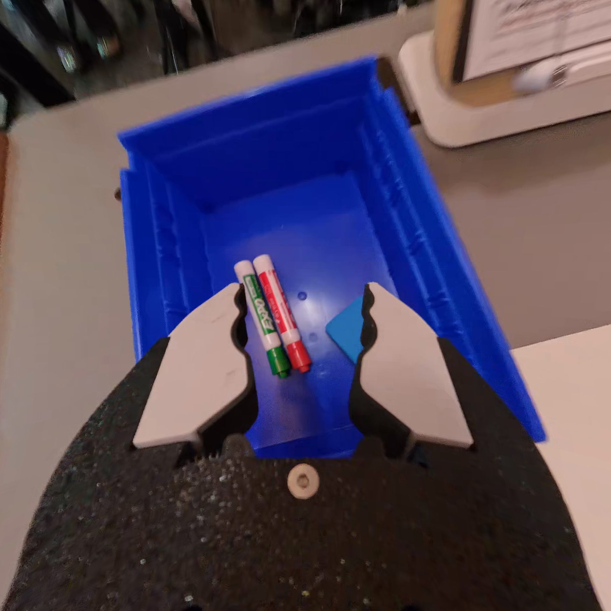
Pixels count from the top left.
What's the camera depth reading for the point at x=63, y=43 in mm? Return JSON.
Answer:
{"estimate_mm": 1351}
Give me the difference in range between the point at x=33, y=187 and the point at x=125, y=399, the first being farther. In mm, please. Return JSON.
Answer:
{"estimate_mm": 266}
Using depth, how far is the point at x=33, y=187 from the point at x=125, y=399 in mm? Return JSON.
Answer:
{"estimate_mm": 443}
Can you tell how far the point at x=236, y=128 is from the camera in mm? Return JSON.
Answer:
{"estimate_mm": 220}
